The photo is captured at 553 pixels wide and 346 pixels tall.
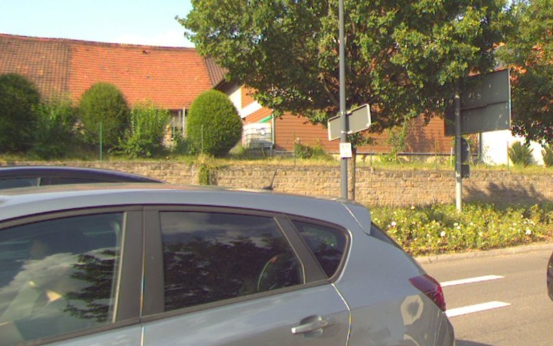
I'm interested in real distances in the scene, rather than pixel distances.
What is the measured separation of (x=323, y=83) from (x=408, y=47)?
2.88m

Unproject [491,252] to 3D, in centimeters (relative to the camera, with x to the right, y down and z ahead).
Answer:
(425, 152, 1192)

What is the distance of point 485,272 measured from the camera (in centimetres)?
958

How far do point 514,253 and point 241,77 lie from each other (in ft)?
23.0

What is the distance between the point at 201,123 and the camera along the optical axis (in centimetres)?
2367

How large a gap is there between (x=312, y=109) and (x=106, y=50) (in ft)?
110

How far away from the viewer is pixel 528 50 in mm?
17796

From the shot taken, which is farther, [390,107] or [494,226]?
[390,107]

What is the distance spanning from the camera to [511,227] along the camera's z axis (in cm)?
1285

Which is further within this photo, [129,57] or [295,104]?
[129,57]

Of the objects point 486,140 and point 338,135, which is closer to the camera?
point 338,135

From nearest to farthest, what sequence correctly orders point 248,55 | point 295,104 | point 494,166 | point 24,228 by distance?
point 24,228 < point 248,55 < point 295,104 < point 494,166

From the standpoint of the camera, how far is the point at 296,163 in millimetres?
23684

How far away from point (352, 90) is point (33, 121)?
1273cm

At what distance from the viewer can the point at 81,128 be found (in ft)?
76.0

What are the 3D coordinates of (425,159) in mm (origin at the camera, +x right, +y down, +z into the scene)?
(6977, -633, 28620)

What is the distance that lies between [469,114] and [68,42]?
1389 inches

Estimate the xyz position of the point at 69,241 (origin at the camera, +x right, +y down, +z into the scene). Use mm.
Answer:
(-760, 251, 2524)

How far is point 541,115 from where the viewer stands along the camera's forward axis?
1835 centimetres

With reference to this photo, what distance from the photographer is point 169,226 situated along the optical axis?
263 cm

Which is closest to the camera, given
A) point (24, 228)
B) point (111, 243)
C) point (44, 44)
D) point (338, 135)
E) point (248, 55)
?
point (24, 228)

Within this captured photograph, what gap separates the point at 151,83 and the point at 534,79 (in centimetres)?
2832

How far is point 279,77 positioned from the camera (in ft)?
48.9
